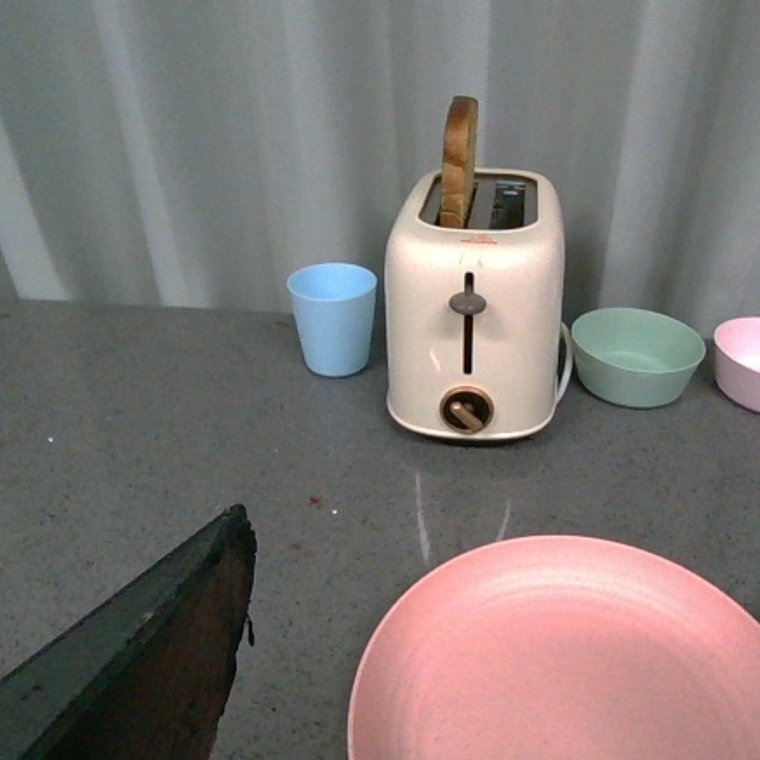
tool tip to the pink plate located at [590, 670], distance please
32.0 centimetres
